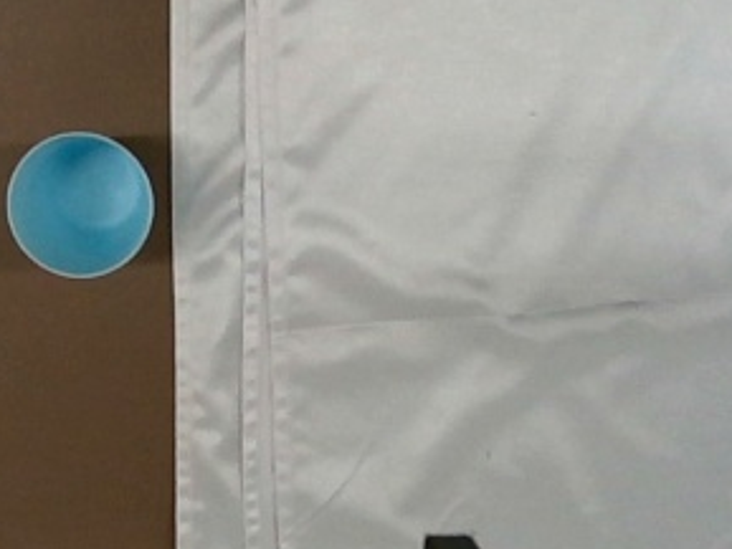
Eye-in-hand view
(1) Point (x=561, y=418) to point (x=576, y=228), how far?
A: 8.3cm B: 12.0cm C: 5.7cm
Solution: B
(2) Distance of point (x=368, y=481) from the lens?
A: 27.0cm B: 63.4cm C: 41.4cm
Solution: B
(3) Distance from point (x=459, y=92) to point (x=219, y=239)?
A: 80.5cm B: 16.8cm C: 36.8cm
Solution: B
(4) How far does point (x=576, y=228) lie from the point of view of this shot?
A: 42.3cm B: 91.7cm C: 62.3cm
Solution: C
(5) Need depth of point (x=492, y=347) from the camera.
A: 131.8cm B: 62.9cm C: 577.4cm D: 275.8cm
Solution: B
